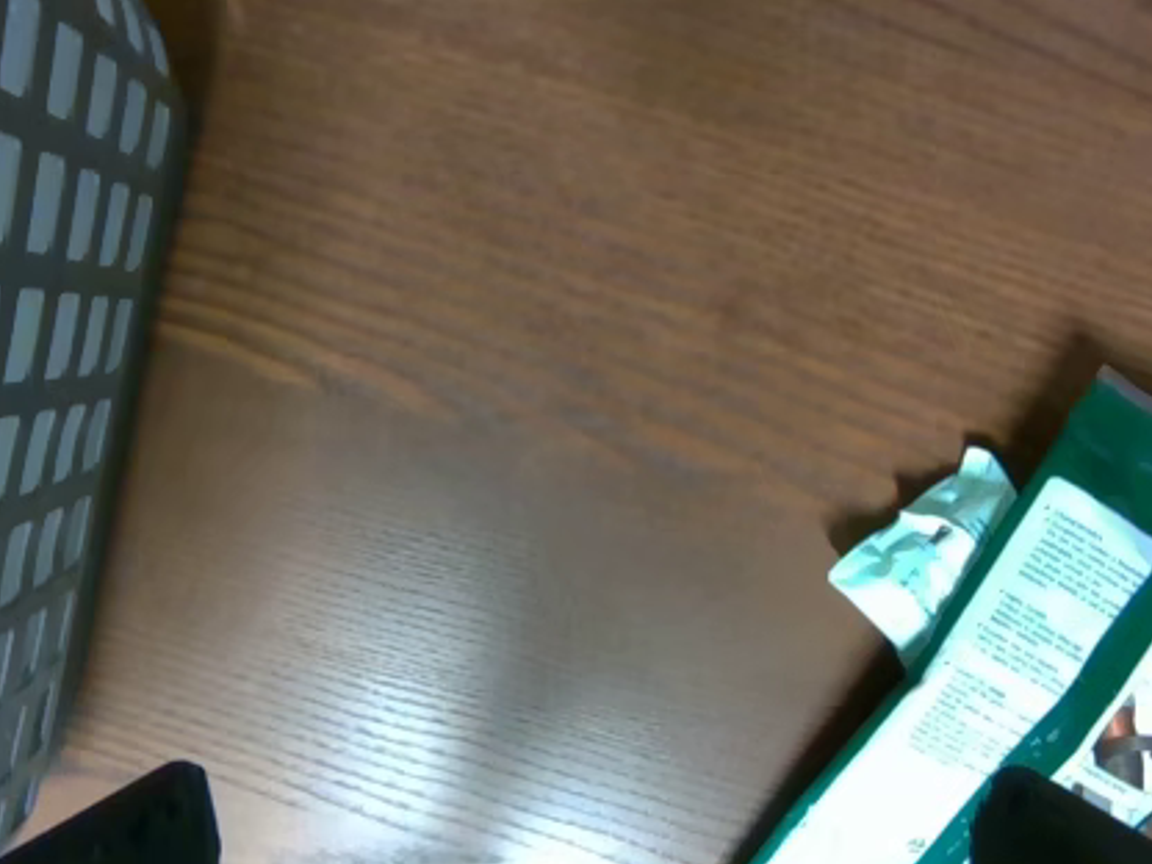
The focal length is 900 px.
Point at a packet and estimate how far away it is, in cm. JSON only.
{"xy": [898, 574], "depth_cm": 35.6}
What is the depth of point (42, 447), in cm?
27.9
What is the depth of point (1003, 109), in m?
0.356
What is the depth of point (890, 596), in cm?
35.8
